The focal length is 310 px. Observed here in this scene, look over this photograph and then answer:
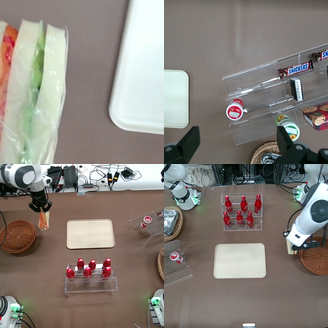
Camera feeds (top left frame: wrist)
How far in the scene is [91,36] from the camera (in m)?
0.45

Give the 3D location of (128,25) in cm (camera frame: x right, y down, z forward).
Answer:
(6.2, -7.6, 44.2)

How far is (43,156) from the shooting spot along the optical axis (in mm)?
129

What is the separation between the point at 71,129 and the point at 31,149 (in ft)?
1.20

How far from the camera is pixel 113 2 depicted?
1.428 feet

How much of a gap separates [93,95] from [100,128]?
0.06 meters

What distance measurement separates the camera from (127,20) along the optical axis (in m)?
0.44

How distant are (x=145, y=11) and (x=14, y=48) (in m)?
0.33

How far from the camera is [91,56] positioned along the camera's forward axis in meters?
0.46

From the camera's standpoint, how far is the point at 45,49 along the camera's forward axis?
0.15m

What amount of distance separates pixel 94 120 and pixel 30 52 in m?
0.35

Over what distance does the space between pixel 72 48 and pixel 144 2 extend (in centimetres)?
11.3

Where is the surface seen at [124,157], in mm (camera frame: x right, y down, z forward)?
(67, 124, 513)

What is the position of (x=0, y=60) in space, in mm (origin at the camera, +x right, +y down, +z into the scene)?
(-38, -10, 142)

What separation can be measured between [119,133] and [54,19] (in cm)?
20.2

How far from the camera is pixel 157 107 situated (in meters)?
0.49

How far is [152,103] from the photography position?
0.48m

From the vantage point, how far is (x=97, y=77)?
0.47 metres
